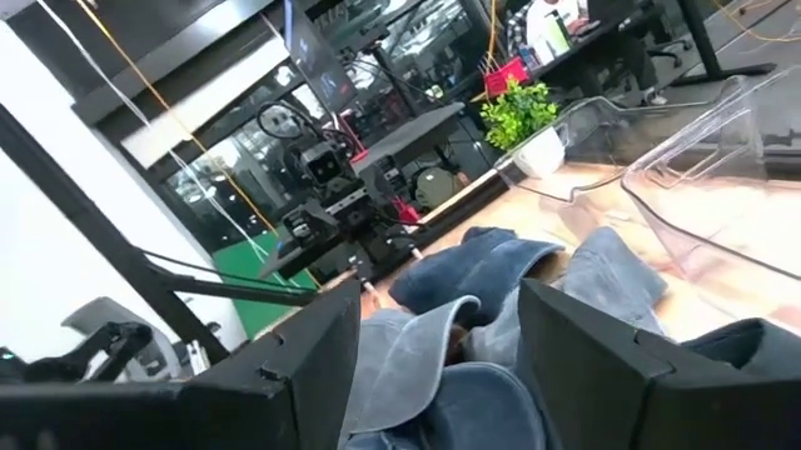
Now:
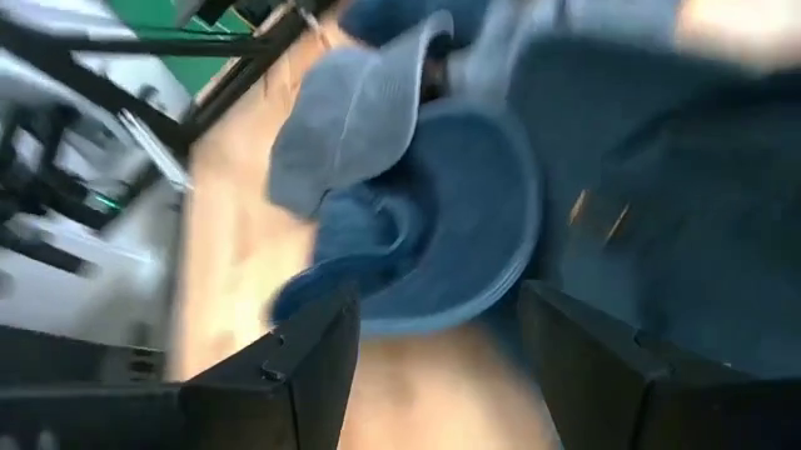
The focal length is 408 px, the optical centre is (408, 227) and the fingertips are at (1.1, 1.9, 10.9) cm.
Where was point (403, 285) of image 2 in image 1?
out of view
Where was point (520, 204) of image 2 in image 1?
[528, 448]
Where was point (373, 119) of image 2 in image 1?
[404, 371]
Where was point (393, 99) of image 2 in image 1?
[424, 354]
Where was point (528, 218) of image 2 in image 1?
out of view
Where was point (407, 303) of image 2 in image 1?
out of view
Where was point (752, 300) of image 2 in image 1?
out of view
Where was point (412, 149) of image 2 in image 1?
[435, 403]
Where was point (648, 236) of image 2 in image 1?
out of view
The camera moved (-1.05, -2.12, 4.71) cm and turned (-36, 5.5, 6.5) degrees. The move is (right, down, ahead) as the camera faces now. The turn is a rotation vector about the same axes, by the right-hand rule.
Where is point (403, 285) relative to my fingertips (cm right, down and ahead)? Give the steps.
In image 1: out of view, so can't triangulate
Depth ≈ 24.9 cm
Right of the camera = (x - centre x) * depth / focal length = (403 - 408) * 24.9 / 408 = -0.3 cm
Down from the camera = (y - centre y) * depth / focal length = (285 - 227) * 24.9 / 408 = 3.5 cm
From the fingertips = (right, down, depth) - fingertips = (-0.3, 3.5, 24.9) - (1.1, 1.9, 10.9) = (-1.4, 1.6, 14.0) cm
Between the fingers? no
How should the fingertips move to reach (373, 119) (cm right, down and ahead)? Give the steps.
In image 1: (404, 371)
Lens distortion: small, but the parallax is too slight for a reliable depth
Depth ≈ 32.0 cm
Right of the camera = (x - centre x) * depth / focal length = (373 - 408) * 32.0 / 408 = -2.7 cm
Down from the camera = (y - centre y) * depth / focal length = (119 - 227) * 32.0 / 408 = -8.5 cm
From the fingertips = (right, down, depth) - fingertips = (-2.7, -8.5, 32.0) - (1.1, 1.9, 10.9) = (-3.8, -10.4, 21.1) cm
Between the fingers? no
